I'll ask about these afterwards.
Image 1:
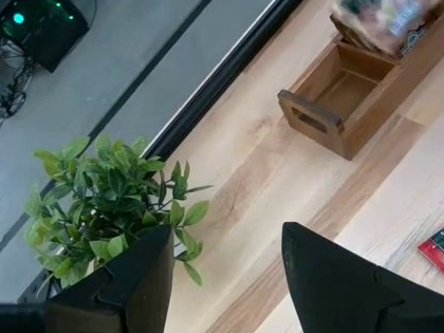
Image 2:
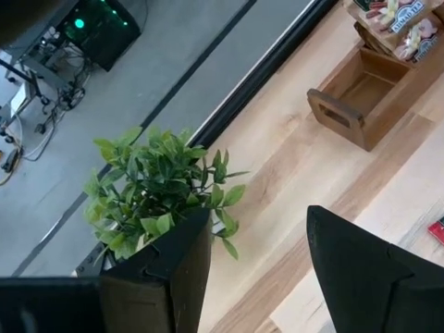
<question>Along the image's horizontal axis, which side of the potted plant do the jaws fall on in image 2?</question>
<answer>right</answer>
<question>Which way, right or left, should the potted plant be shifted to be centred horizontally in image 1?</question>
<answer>right</answer>
